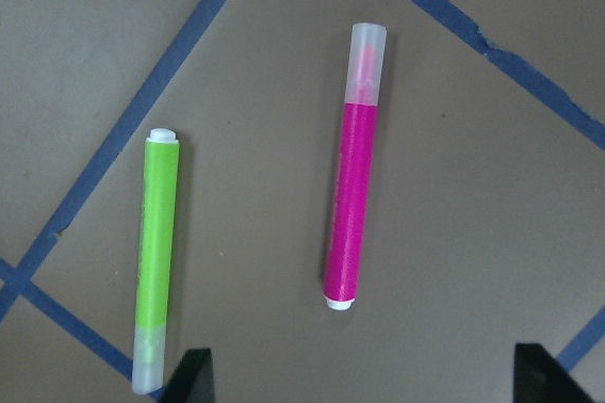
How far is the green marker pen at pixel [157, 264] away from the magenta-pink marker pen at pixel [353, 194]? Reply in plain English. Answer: In the real scene, the green marker pen at pixel [157, 264] and the magenta-pink marker pen at pixel [353, 194] are separated by 10.1 centimeters, point to point.
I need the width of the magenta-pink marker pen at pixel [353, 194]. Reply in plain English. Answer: The width of the magenta-pink marker pen at pixel [353, 194] is 1.5 centimeters.
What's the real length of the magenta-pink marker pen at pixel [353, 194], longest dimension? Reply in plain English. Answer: A ruler laid along the magenta-pink marker pen at pixel [353, 194] would read about 13.1 centimeters.
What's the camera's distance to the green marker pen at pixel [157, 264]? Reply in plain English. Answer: Seen from the camera, the green marker pen at pixel [157, 264] lies at a depth of 23.9 centimeters.
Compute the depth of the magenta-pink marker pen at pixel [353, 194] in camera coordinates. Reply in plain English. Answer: The camera's distance to the magenta-pink marker pen at pixel [353, 194] comes out to 22.3 centimeters.
